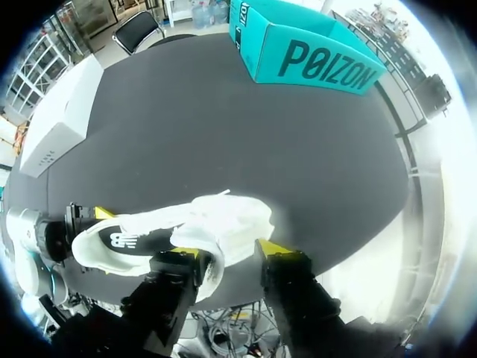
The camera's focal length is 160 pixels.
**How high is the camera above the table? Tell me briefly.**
The camera is at 25.4 centimetres.

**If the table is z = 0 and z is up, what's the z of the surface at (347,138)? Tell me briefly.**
Its height is 0.0 centimetres.

